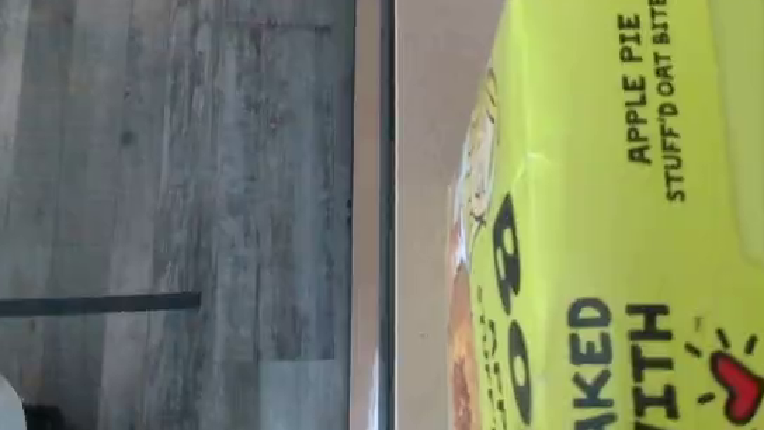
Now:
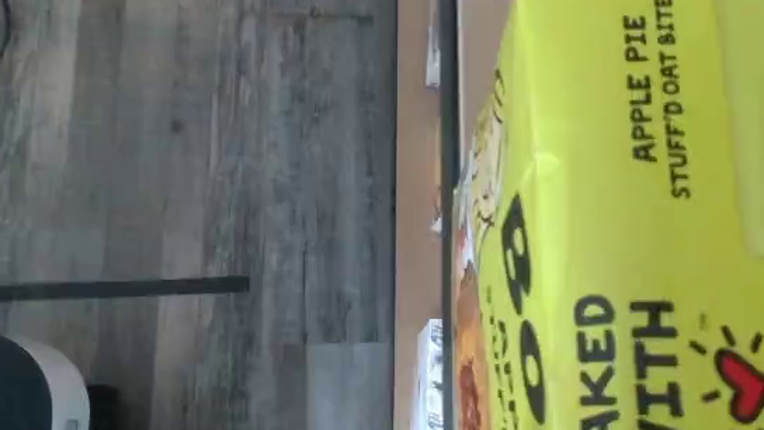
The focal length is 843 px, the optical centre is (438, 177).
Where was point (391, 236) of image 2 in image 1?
[348, 250]
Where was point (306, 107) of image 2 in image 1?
[262, 118]
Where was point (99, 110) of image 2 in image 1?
[46, 121]
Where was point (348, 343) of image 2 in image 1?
[304, 360]
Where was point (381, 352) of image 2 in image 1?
[337, 369]
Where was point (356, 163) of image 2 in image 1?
[313, 176]
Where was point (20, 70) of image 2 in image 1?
out of view
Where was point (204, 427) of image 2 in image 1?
out of view
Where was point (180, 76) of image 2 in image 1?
[131, 86]
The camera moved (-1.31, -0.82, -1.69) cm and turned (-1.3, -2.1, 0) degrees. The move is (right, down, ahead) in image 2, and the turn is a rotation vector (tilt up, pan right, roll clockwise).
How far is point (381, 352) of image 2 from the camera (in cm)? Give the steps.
In image 1: (337, 369)
Lens distortion: small
Without the rotation = (337, 369) rotated by (1.3, 2.1, 0) degrees = (369, 348)
Disparity in x = 369 - 381 = -12 px
Pixels from centre = 369 - 438 = -69 px
Depth = (focal length · move right - pixels from centre · move ahead) / disparity = (843 · (-1.31) - (-69) · (-1.69)) / (-12) = (-1104.33 - 116.61) / (-12) = -1220.94 / (-12) = 101.7 cm
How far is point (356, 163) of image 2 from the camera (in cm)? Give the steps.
In image 1: (313, 176)
Lens distortion: small
Without the rotation = (313, 176) rotated by (1.3, 2.1, 0) degrees = (344, 157)
Disparity in x = 344 - 356 = -12 px
Pixels from centre = 344 - 438 = -94 px
Depth = (focal length · move right - pixels from centre · move ahead) / disparity = (843 · (-1.31) - (-94) · (-1.69)) / (-12) = (-1104.33 - 158.86) / (-12) = -1263.19 / (-12) = 105.3 cm
